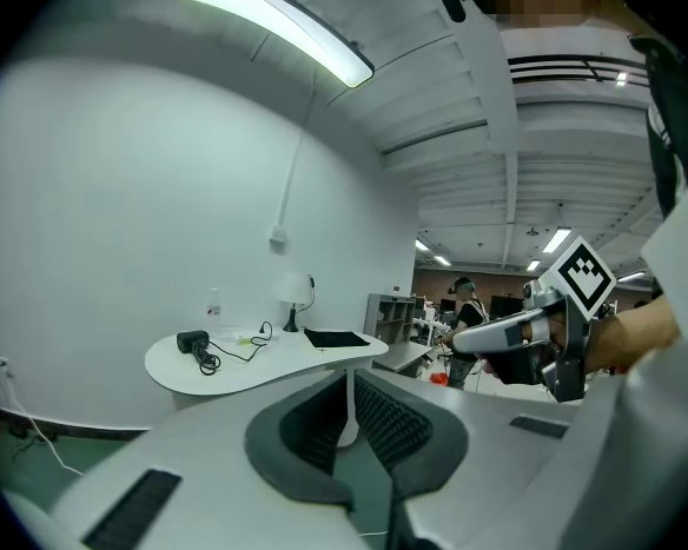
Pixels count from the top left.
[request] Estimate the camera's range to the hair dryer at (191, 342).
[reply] 52.2 cm
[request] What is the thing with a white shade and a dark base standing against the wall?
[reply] It is a small table lamp.
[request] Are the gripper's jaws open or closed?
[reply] Open
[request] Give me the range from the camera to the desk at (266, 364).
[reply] 59.7 cm
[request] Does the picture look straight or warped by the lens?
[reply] Warped, like a fisheye view
